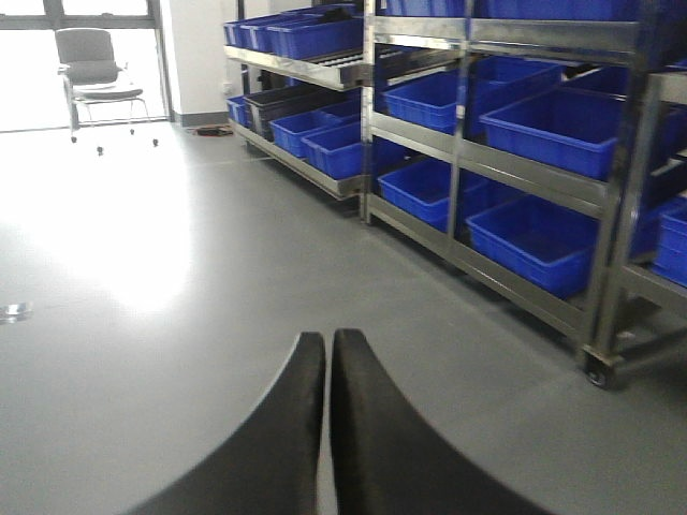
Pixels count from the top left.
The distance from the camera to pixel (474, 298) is 203.0 cm.
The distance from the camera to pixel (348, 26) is 291.3 cm.
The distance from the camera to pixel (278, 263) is 232.0 cm.
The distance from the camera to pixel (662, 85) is 124.7 cm.
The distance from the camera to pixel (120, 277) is 219.9 cm.
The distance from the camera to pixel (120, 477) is 126.6 cm.
